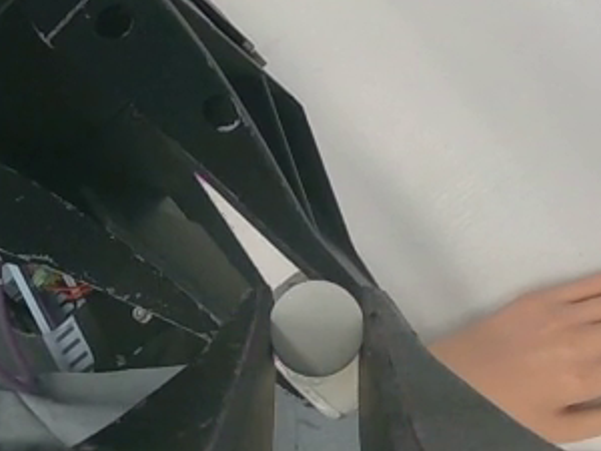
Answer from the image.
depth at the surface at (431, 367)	10.2 cm
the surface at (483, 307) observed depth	48.8 cm
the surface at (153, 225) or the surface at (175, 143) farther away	the surface at (153, 225)
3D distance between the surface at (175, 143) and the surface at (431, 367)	9.3 cm
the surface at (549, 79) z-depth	50.5 cm
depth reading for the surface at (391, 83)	54.4 cm
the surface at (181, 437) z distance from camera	7.9 cm
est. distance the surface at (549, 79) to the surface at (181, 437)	47.5 cm
